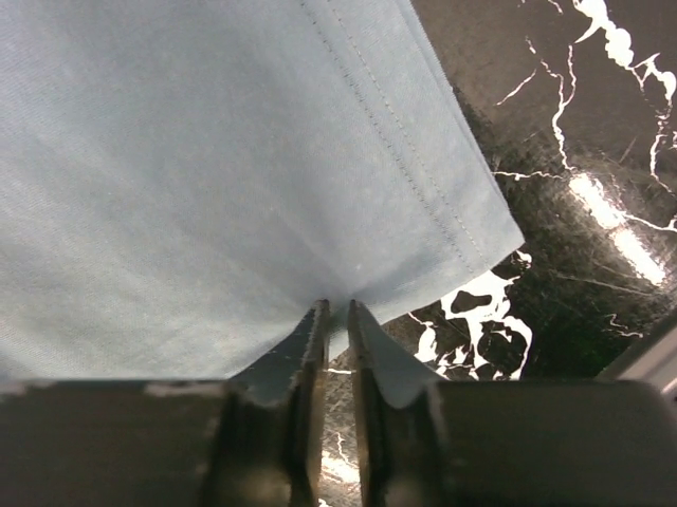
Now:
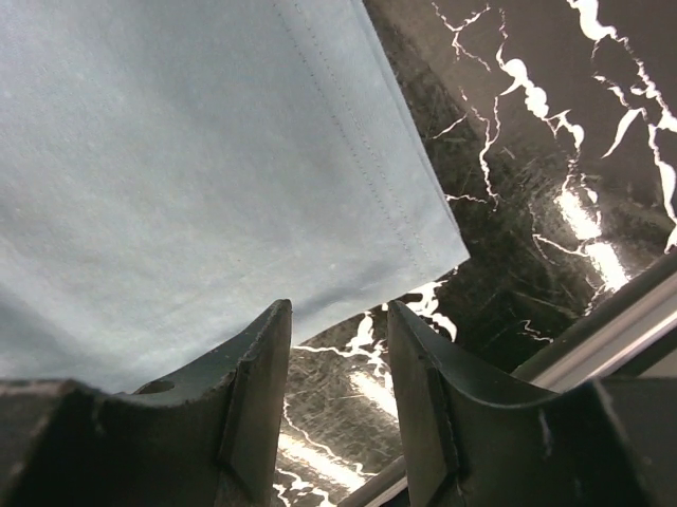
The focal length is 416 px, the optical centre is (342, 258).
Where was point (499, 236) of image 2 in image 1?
[578, 217]
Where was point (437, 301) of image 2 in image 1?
[509, 302]
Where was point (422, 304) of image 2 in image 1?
[492, 307]
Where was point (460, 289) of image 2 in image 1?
[535, 286]
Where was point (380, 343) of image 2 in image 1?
[444, 358]
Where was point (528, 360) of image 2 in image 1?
[614, 361]
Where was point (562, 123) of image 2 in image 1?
[650, 70]
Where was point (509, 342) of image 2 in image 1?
[592, 342]
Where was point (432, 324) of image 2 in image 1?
[503, 330]
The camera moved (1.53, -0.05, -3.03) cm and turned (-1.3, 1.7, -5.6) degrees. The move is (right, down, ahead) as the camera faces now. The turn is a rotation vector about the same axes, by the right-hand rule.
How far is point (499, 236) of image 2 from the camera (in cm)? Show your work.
In image 1: (578, 217)
Lens distortion: small
Corrected for the turn = (578, 217) rotated by (1.3, -1.7, 5.6) degrees = (566, 231)
Shift in x = 566 - 499 = 67 px
Pixels from centre = 566 - 342 = 224 px
Depth = (focal length · move right - pixels from centre · move ahead) / shift = (416 · 1.53 - 224 · (-3.03)) / 67 = (636.48 - (-678.72)) / 67 = 1315.2 / 67 = 19.6 cm
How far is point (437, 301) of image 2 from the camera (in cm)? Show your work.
In image 1: (509, 302)
Lens distortion: small
Corrected for the turn = (509, 302) rotated by (1.3, -1.7, 5.6) degrees = (490, 307)
Shift in x = 490 - 437 = 53 px
Pixels from centre = 490 - 342 = 148 px
Depth = (focal length · move right - pixels from centre · move ahead) / shift = (416 · 1.53 - 148 · (-3.03)) / 53 = (636.48 - (-448.44)) / 53 = 1084.92 / 53 = 20.5 cm
